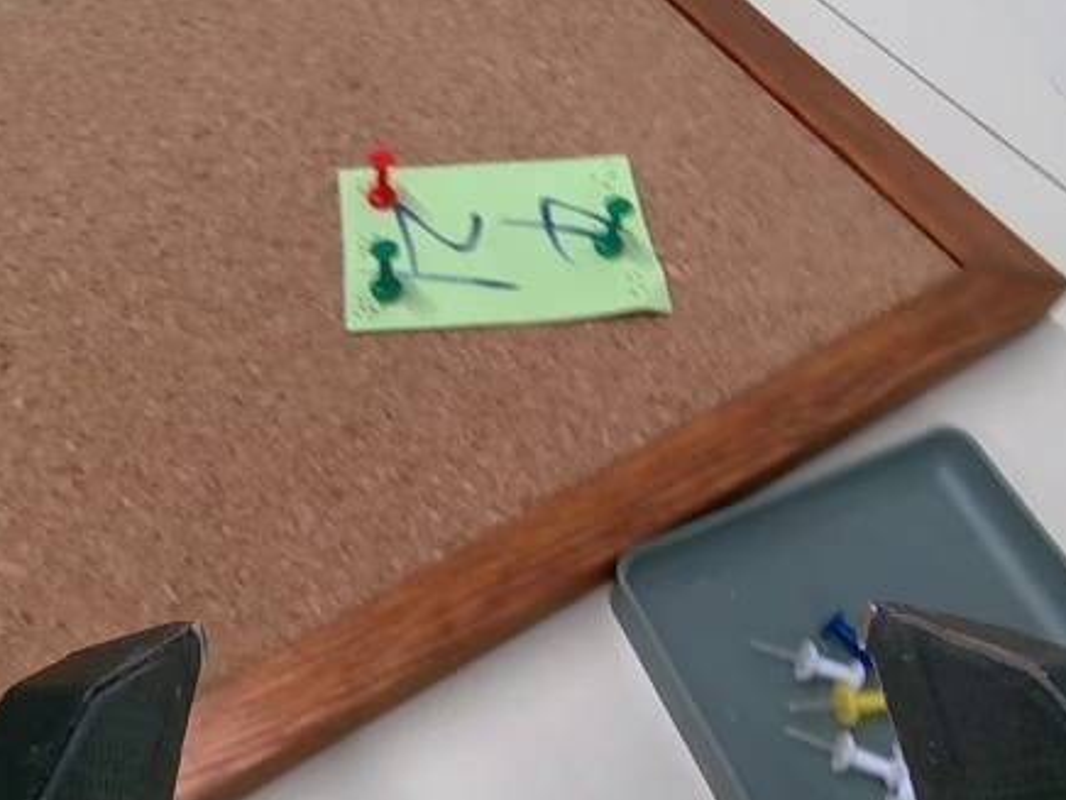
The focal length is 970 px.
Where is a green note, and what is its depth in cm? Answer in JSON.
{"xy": [502, 240], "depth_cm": 24.0}
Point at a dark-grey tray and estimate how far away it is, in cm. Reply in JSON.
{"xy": [922, 527], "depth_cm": 21.3}
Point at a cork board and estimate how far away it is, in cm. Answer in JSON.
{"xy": [13, 204], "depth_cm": 23.8}
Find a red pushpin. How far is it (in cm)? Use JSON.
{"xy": [385, 160], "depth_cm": 24.1}
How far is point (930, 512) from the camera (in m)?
0.215
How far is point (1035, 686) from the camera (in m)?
0.074
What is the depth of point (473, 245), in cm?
23.9
